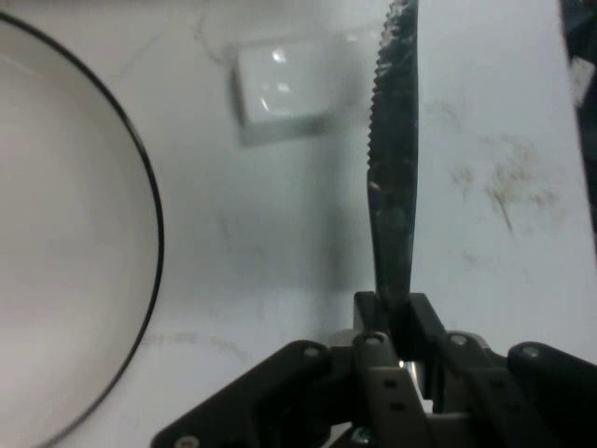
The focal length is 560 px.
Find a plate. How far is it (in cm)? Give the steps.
Pixel: (81, 228)
Endpoints: (81, 63), (81, 419)
Size in the image = 419 − 63 = 356 px
Physical size ≈ 13.5 cm
Distance = focal length × physical size ÷ size in the image = 560 × 13.5 ÷ 356 = 21.2 cm
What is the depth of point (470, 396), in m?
0.111
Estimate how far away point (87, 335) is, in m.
0.230
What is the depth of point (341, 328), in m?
0.239
